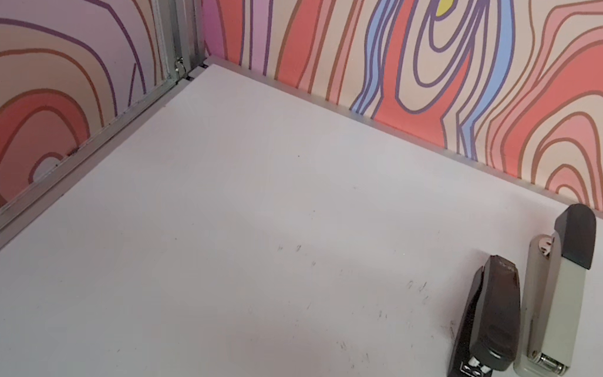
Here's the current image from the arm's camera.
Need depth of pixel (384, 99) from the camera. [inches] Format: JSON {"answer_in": 18.0}
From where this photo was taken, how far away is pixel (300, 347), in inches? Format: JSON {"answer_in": 10.3}
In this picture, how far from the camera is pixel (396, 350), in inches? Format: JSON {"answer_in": 10.4}
